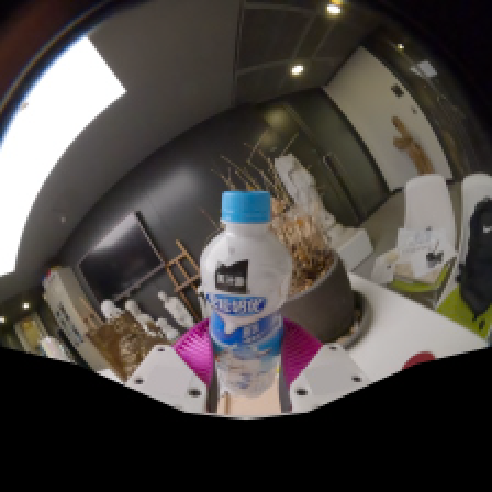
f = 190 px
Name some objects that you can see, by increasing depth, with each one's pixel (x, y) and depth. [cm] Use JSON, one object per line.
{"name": "gray plant pot", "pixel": [326, 310], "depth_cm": 38.7}
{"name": "white statue", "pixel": [170, 332], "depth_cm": 79.2}
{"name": "white statue", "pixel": [295, 179], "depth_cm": 209.4}
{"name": "white statue", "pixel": [108, 310], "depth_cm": 210.1}
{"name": "white statue", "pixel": [172, 304], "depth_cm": 225.5}
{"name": "black television", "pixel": [126, 258], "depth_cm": 233.4}
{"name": "wooden easel", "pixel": [189, 282], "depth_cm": 244.6}

